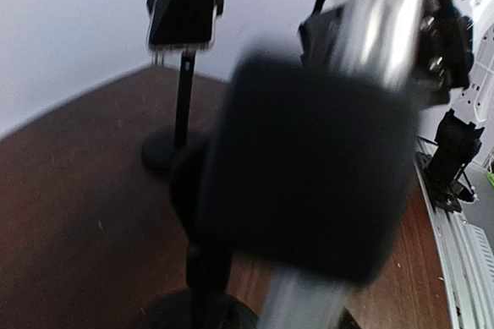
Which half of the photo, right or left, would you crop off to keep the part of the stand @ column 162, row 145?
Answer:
Right.
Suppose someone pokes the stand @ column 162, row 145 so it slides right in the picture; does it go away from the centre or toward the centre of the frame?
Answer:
Toward the centre.
